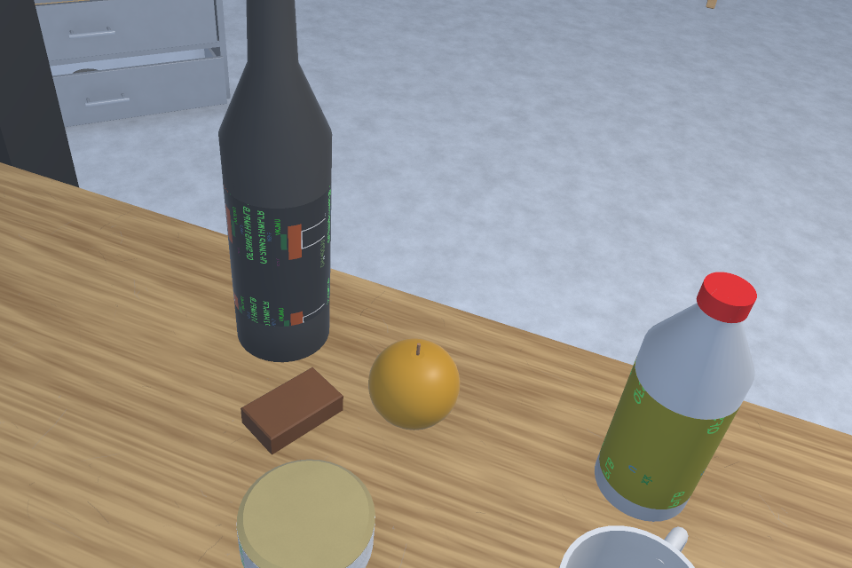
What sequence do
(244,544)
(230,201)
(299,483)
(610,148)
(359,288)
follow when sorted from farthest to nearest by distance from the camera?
1. (610,148)
2. (359,288)
3. (230,201)
4. (299,483)
5. (244,544)

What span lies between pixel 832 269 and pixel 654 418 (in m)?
1.630

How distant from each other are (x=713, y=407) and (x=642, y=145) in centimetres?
191.7

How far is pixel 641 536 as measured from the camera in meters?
0.418

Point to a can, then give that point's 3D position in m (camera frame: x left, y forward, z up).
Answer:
[306, 518], at (0.073, 0.467, -0.144)

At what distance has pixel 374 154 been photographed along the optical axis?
2.066 meters

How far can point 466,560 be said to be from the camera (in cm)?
49.4

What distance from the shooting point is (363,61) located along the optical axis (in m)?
2.501

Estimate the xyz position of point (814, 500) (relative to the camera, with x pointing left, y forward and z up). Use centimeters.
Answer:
(-28.3, 55.6, -15.8)

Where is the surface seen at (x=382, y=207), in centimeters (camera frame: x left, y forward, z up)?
(10.9, 188.2, 19.0)

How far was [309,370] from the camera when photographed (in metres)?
0.581

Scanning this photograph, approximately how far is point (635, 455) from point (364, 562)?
187 millimetres

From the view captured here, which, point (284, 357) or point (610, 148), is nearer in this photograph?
point (284, 357)

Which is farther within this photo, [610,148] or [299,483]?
[610,148]

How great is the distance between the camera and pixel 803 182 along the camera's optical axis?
2.167 m

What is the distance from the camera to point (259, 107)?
0.479 m

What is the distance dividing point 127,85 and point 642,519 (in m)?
1.875

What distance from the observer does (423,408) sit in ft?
1.752
